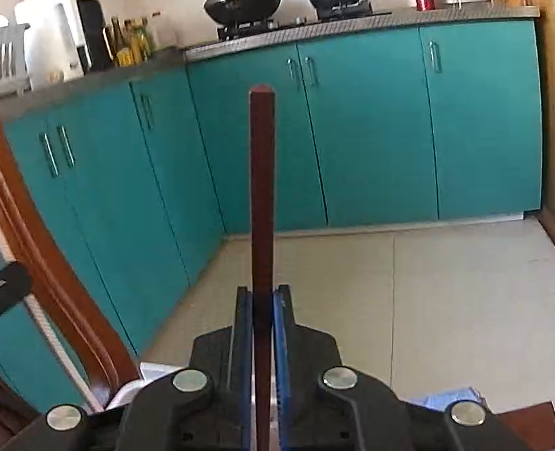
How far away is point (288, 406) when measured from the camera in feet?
0.261

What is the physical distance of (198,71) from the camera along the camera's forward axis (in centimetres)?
143.1

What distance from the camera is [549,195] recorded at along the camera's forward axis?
1285mm

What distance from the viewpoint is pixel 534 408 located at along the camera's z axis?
315 mm

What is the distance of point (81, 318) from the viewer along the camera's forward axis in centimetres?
32.2

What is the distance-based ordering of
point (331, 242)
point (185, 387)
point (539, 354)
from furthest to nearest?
point (331, 242)
point (539, 354)
point (185, 387)

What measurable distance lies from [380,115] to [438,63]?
277 millimetres

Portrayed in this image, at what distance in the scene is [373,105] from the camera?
4.417 ft

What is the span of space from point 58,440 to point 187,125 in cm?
145.8

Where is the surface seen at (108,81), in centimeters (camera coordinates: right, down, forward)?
(-46.4, -39.2, 101.6)

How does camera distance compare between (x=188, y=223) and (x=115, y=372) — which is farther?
(x=188, y=223)

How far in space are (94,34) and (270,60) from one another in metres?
0.623

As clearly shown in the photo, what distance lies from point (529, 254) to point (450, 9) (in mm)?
862

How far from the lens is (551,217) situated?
1271 mm

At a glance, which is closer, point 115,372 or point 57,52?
point 115,372

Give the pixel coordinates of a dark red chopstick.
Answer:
[261,190]

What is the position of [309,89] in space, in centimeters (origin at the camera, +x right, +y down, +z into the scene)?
(11.3, -47.0, 137.2)

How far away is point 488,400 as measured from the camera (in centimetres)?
78.9
